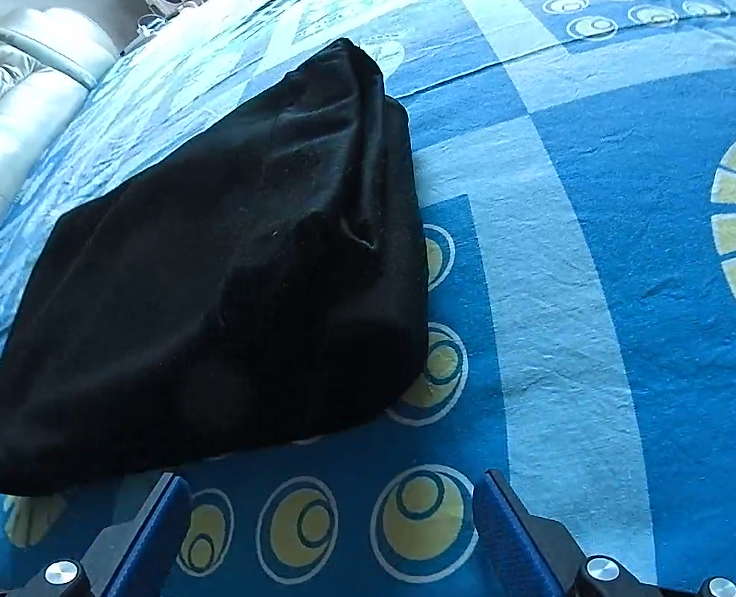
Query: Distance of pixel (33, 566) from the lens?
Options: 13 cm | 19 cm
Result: 19 cm
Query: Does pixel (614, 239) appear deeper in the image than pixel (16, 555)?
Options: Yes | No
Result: No
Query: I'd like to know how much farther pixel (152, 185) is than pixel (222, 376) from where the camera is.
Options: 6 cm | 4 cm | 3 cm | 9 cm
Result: 9 cm
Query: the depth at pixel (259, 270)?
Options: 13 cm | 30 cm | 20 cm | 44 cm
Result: 13 cm
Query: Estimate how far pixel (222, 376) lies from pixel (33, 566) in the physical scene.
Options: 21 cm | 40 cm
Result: 21 cm
